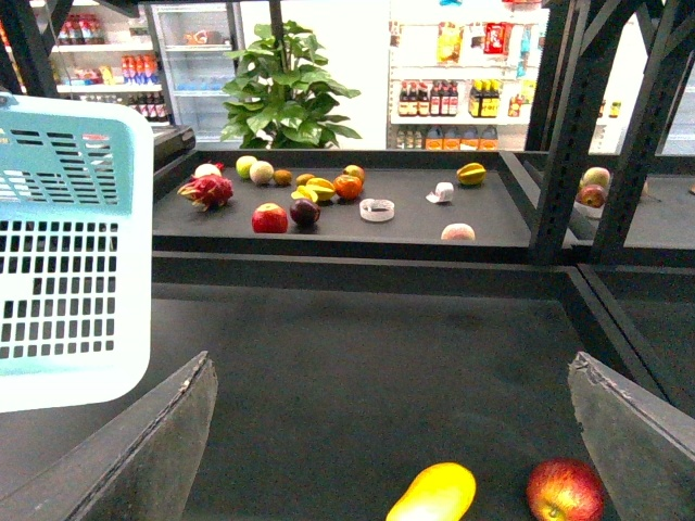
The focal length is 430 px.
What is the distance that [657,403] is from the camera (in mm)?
79

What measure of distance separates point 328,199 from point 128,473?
1280mm

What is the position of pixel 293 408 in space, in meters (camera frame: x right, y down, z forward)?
(-0.082, 0.216, 0.651)

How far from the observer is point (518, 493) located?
1.735ft

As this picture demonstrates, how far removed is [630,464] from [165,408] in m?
0.086

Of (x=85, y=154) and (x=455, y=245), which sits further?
(x=455, y=245)

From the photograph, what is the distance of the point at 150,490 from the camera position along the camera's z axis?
2.77 inches

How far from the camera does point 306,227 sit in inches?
46.22

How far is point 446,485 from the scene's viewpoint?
0.487 meters

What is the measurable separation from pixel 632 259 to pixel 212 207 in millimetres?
1089

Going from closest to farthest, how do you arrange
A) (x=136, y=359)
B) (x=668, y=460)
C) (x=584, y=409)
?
(x=668, y=460) → (x=584, y=409) → (x=136, y=359)

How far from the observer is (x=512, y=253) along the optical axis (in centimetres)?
92.1

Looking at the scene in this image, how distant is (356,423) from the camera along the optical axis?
62.7cm

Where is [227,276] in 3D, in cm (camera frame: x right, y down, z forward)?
(-25.6, 2.3, 91.9)

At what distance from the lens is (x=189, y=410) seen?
0.268ft

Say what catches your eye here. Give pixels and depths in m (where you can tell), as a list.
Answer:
- mango (436, 494): 0.478 m
- back shelf (510, 233)
- red apple (565, 490)
- tape roll (377, 210): 1.224 m

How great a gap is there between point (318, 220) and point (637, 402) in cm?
114.4

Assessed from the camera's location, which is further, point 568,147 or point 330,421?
point 568,147
